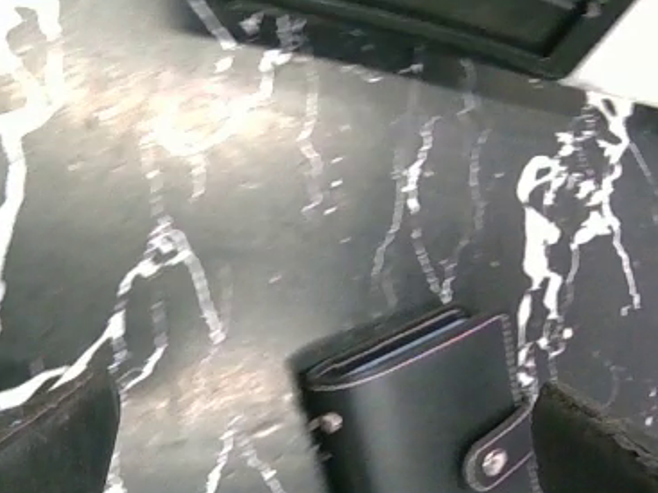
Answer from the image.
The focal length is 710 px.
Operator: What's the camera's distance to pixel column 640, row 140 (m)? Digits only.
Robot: 0.304
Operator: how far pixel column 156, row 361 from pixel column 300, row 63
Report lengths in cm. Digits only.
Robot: 10.3
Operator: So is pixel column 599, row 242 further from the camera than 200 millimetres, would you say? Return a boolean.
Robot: True
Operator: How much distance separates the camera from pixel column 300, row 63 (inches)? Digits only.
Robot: 8.9
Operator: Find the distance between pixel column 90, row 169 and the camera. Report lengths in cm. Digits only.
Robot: 19.9
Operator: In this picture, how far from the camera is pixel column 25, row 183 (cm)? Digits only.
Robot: 19.1
